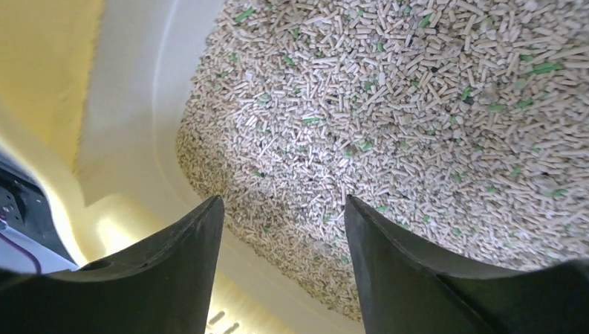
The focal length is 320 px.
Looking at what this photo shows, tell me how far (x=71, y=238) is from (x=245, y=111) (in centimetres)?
12.3

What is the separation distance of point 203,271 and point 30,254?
547mm

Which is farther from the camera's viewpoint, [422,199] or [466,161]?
[422,199]

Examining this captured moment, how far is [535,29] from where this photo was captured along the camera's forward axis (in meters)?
0.128

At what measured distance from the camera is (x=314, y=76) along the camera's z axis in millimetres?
171

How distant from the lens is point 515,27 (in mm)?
130

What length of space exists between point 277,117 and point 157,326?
0.138 m

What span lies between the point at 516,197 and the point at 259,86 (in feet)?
0.491

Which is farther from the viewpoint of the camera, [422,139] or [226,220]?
[226,220]

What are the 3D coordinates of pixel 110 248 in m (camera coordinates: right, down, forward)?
(-0.110, 0.049, 0.187)

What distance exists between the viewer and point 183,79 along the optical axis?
0.199m

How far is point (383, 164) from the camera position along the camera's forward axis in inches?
7.16

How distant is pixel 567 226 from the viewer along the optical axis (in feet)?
0.535

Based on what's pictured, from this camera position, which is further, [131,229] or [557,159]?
[131,229]

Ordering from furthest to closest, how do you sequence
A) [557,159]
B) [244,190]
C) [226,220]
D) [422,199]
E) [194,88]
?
1. [226,220]
2. [244,190]
3. [194,88]
4. [422,199]
5. [557,159]

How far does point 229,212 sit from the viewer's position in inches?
9.96

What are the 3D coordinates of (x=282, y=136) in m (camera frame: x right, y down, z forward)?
(-0.007, -0.019, 0.198)

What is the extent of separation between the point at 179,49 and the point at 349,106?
3.92 inches

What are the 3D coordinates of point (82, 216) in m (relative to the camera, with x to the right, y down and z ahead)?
(-0.113, 0.026, 0.168)

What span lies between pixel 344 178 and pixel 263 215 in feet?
0.252

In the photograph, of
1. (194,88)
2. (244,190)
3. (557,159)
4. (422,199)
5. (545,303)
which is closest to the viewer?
(545,303)

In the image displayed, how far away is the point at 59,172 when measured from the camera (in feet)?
0.428

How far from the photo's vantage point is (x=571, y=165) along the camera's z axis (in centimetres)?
14.8
